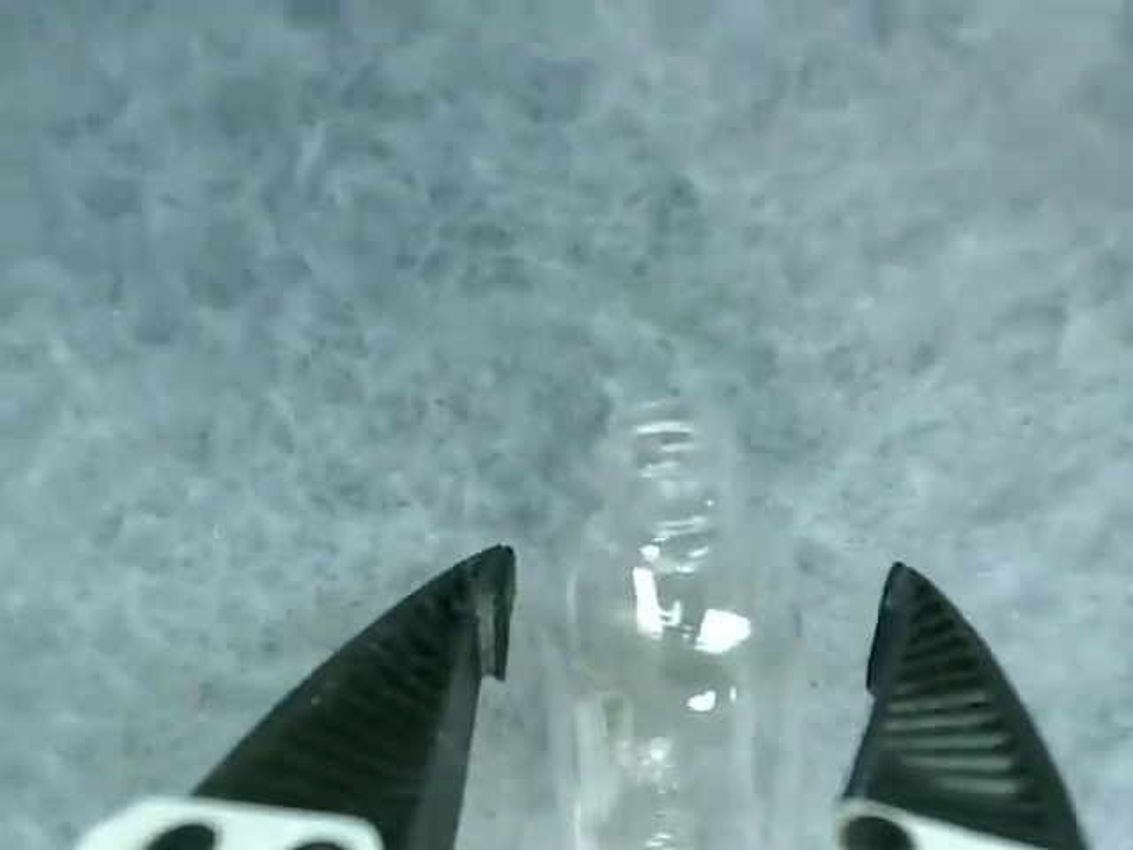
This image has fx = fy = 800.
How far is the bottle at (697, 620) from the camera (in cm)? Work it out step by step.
Real size ≈ 4.2 cm
Edges: (567, 620), (797, 620)
Apparent size = 797 - 567 = 230 px
Distance = focal length · real size / apparent size = 800 · 4.2 / 230 = 14.6 cm
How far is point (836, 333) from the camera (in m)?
0.124
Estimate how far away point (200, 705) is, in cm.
15.6
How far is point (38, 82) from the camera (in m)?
0.113
